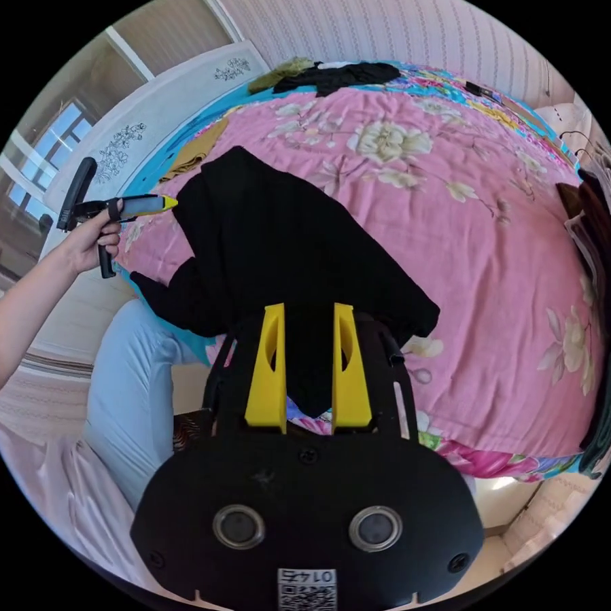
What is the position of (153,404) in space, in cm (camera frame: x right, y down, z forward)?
(-31.2, 19.9, 28.7)

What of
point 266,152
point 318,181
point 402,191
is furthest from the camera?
point 266,152

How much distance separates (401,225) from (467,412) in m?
0.234

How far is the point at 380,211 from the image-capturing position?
0.747 ft

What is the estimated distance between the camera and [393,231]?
0.703 ft

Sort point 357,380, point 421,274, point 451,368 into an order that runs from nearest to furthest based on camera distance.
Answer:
point 357,380 → point 451,368 → point 421,274

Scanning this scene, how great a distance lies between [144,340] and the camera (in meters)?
0.346

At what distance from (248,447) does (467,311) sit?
23.0 centimetres

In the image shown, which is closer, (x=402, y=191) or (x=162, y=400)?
(x=402, y=191)

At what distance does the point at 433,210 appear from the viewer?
0.200 m

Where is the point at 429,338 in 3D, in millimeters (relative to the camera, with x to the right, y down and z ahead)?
(128, 34, 170)

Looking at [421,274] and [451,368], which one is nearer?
[451,368]

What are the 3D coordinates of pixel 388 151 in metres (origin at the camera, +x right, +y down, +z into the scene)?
(0.151, -0.285, 0.265)

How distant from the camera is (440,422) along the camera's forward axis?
0.500 feet

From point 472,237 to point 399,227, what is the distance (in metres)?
0.102

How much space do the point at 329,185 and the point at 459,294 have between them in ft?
0.803

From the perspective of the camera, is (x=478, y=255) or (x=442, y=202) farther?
(x=442, y=202)

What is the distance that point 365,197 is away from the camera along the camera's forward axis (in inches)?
9.49

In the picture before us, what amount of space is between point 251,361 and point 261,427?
2.9 centimetres

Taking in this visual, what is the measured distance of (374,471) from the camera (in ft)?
0.126

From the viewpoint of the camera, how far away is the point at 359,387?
0.068 metres

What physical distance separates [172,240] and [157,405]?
35.8 cm

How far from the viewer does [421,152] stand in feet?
0.794
